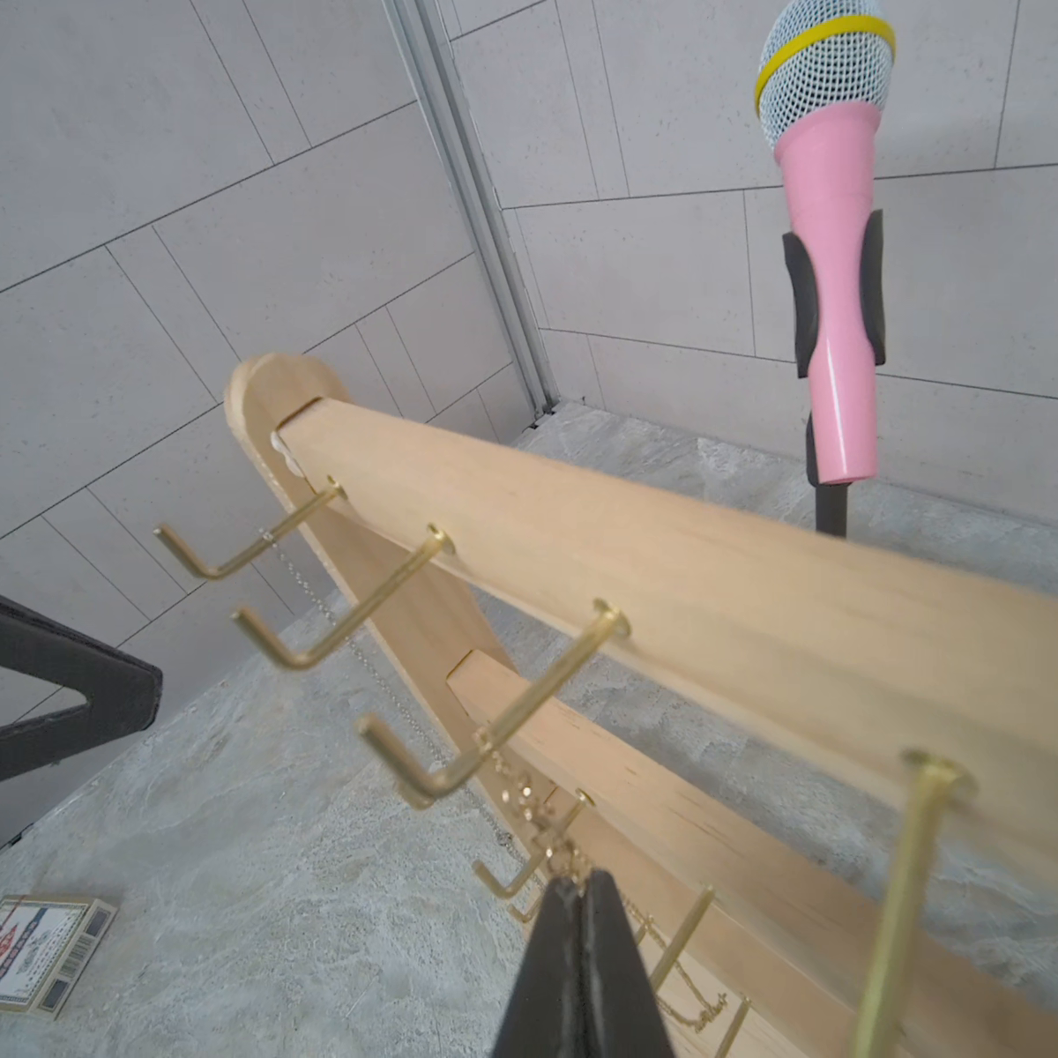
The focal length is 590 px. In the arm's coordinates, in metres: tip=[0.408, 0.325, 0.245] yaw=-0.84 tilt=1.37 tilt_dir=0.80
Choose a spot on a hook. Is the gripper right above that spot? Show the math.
Hook: at (435, 541)
Spot straight below the gripper: (580, 899)
Offset right in the image ≈ -0.016 m
Offset up in the image ≈ 0.042 m
Image right, in the arm's axes = (cos(yaw), sin(yaw)) = (cos(-0.84), sin(-0.84)) = (0.667, -0.745)
Image up, in the arm's axes = (-sin(yaw), cos(yaw)) = (0.745, 0.667)
Move = offset right × image right + offset up × image up = -0.016 × (0.667, -0.745) + 0.042 × (0.745, 0.667) = (0.021, 0.040) m
New position = tip + move = (0.408, 0.325) + (0.021, 0.040) = (0.429, 0.365) m
Distance to move = √(0.021² + 0.040²) = 0.045 m
Lined up (within 0.02 m)? 0.045 ≥ 0.02, so no
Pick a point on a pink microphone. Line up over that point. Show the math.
Pink microphone: at (829, 53)
Spot straight below the gripper: (580, 899)
Offset right in the image ≈ 0.114 m
Offset up in the image ≈ 0.238 m
Image right, in the arm's axes = (cos(yaw), sin(yaw)) = (cos(-0.84), sin(-0.84)) = (0.667, -0.745)
Image up, in the arm's axes = (-sin(yaw), cos(yaw)) = (0.745, 0.667)
Move = offset right × image right + offset up × image up = 0.114 × (0.667, -0.745) + 0.238 × (0.745, 0.667) = (0.253, 0.074) m
New position = tip + move = (0.408, 0.325) + (0.253, 0.074) = (0.661, 0.399) m
Distance to move = √(0.253² + 0.074²) = 0.264 m
Lined up before the move (within 0.02 m)? 0.264 ≥ 0.02, so no
